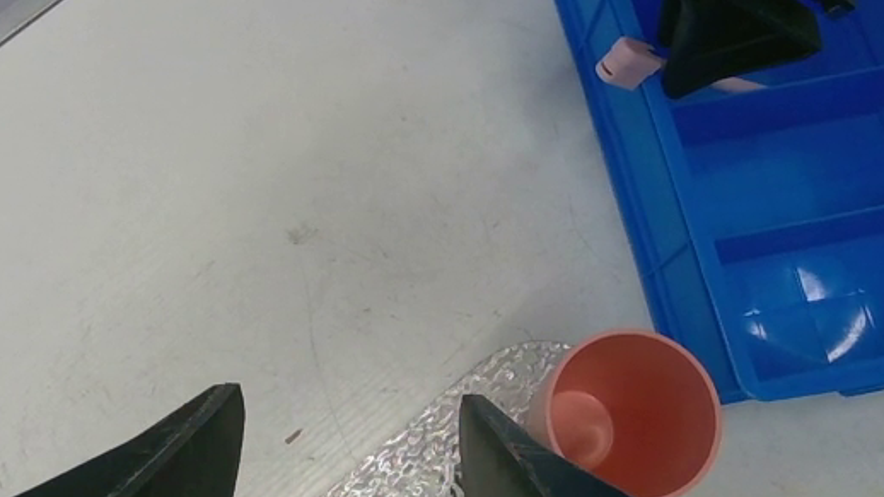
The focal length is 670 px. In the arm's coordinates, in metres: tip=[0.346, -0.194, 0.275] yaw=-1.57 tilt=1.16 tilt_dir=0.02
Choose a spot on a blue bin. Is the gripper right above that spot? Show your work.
Blue bin: at (770, 202)
Spot straight below the gripper: (376, 476)
Offset right in the picture ≈ 0.253 m
Offset up in the picture ≈ 0.176 m
Picture right, in the arm's axes = (cos(yaw), sin(yaw)) = (cos(-1.57), sin(-1.57)) = (0.001, -1.000)
Picture up, in the arm's axes = (-sin(yaw), cos(yaw)) = (1.000, 0.001)
Move = offset right × picture right + offset up × picture up = 0.253 × (0.001, -1.000) + 0.176 × (1.000, 0.001) = (0.176, -0.253) m
New position = tip + move = (0.346, -0.194) + (0.176, -0.253) = (0.522, -0.447) m
Length of the move = √(0.176² + (-0.253)²) = 0.308 m
Lined up (within 0.02 m)? 0.308 ≥ 0.02, so no
